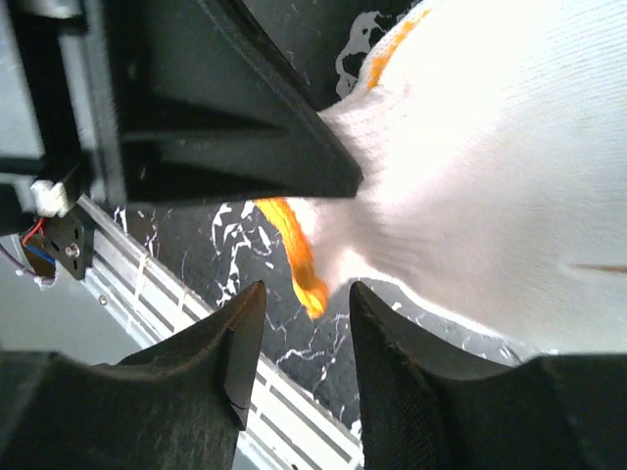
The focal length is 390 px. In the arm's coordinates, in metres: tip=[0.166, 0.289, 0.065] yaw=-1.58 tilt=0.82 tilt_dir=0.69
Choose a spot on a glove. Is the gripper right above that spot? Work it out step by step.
Glove: at (482, 119)
Where the gripper would land: (314, 285)
Gap right in the picture ≈ 0.049 m
Gap up in the picture ≈ 0.063 m
Picture right, in the arm's axes = (cos(yaw), sin(yaw)) = (cos(-1.58), sin(-1.58)) = (-0.009, -1.000)
Picture up, in the arm's axes = (-sin(yaw), cos(yaw)) = (1.000, -0.009)
Move = gap right × picture right + gap up × picture up = 0.049 × (-0.009, -1.000) + 0.063 × (1.000, -0.009) = (0.063, -0.050) m
Target = tip + move = (0.166, 0.289) + (0.063, -0.050) = (0.229, 0.239) m
Length of the move = √(0.063² + (-0.050)²) = 0.080 m
Lined up (within 0.02 m)? 0.080 ≥ 0.02, so no
